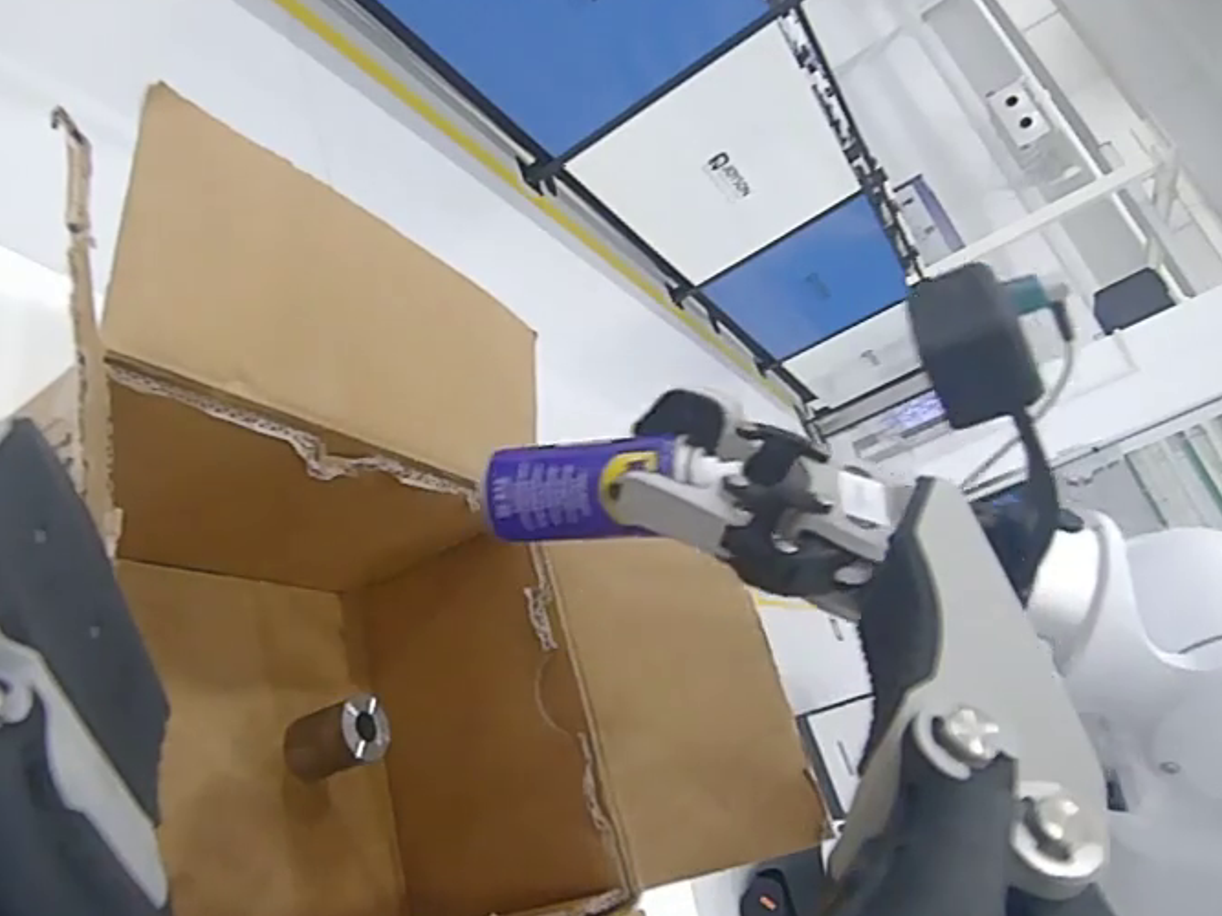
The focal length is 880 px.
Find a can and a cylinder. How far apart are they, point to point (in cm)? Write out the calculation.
Can: pixel (557, 491), depth ≈ 39.9 cm
Cylinder: pixel (341, 741), depth ≈ 48.3 cm
Gap in the image plane ≈ 18.2 cm
Depth gap = 48.3 - 39.9 = 8.4 cm
Distance = √(gap in the image plane² + depth gap²) = √(18.2² + 8.4²) = 20.0 cm
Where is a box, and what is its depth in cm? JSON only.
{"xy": [248, 577], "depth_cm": 54.2}
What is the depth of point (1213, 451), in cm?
526.8
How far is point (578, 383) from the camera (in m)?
2.820
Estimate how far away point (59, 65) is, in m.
1.615
